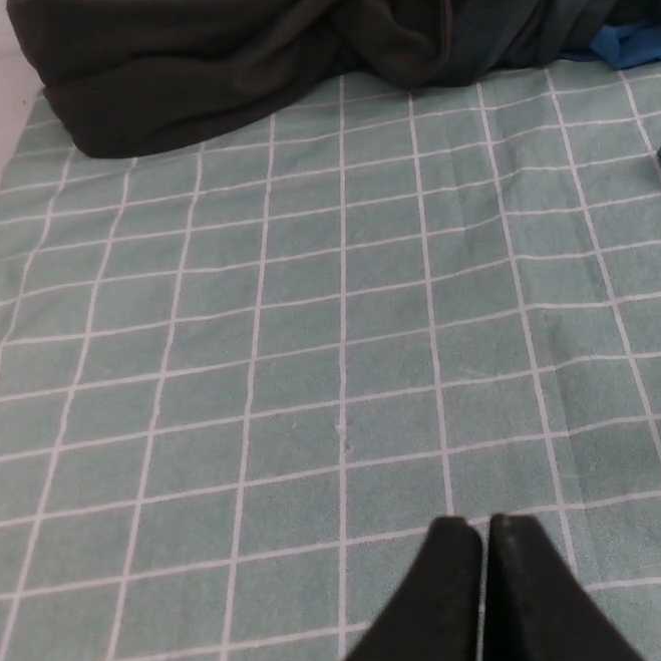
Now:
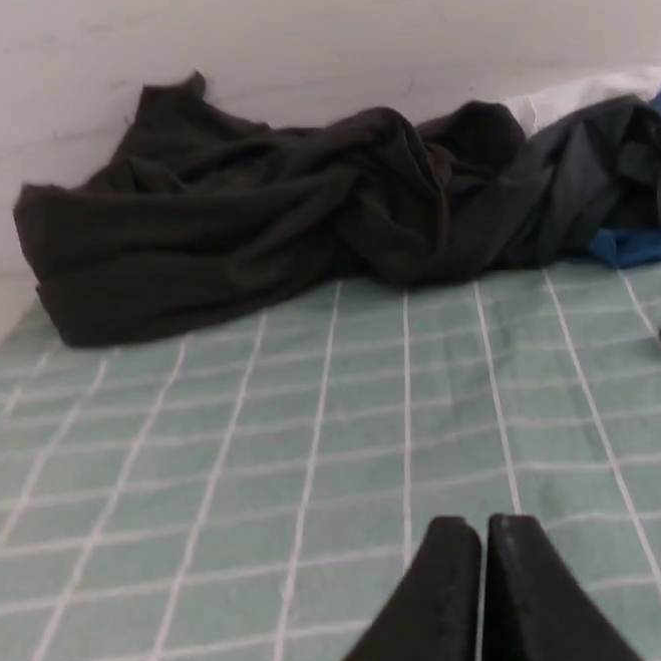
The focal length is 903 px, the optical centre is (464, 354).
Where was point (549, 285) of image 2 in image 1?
[551, 89]
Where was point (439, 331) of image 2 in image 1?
[447, 146]
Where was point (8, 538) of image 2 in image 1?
[86, 372]
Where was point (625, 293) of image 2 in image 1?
[626, 102]
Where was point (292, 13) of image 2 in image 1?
out of view
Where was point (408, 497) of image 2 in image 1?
[434, 336]
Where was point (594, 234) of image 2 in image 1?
[597, 31]
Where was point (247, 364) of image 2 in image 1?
[265, 183]
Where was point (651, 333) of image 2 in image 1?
[650, 153]
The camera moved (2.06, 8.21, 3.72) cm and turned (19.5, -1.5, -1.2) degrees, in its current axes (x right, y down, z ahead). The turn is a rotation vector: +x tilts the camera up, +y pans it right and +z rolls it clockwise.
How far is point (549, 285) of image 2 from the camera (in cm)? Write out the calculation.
Match in image 1: (551, 89)
Lens distortion: small
With the camera's turn undone = (551, 89) rotated by (-19.5, 1.5, 1.2) degrees = (573, 405)
Parallax in y = 405 − 285 = 120 px
Pixels from centre = 405 − 354 = 51 px
Depth = (focal length × move down − pixels from centre × move ahead) / parallax = (903 × 8.21 − 51 × 3.72) / 120 = (7413.63 − 189.72) / 120 = 7223.91 / 120 = 60.2 cm
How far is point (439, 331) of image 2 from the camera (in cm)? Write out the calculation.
Match in image 1: (447, 146)
Lens distortion: small
With the camera's turn undone = (447, 146) rotated by (-19.5, 1.5, 1.2) degrees = (472, 457)
Parallax in y = 457 − 331 = 126 px
Pixels from centre = 457 − 354 = 103 px
Depth = (focal length × move down − pixels from centre × move ahead) / parallax = (903 × 8.21 − 103 × 3.72) / 126 = (7413.63 − 383.16) / 126 = 7030.47 / 126 = 55.8 cm
